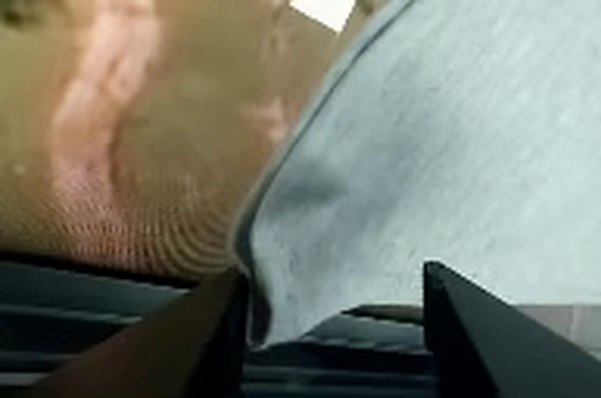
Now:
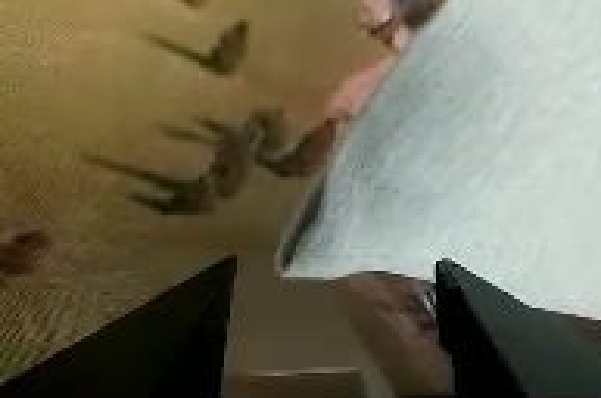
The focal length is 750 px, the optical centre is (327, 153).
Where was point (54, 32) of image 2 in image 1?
out of view
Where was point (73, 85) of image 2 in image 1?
out of view
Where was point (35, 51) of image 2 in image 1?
out of view
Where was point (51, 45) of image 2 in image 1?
out of view
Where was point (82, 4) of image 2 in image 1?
out of view
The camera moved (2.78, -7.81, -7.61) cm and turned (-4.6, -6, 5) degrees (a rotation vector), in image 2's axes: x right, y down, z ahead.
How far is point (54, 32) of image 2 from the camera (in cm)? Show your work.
Same point in image 1: out of view, so can't triangulate
Depth ≈ 16.7 cm
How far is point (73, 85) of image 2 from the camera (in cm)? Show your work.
Same point in image 1: out of view, so can't triangulate
Depth ≈ 17.6 cm
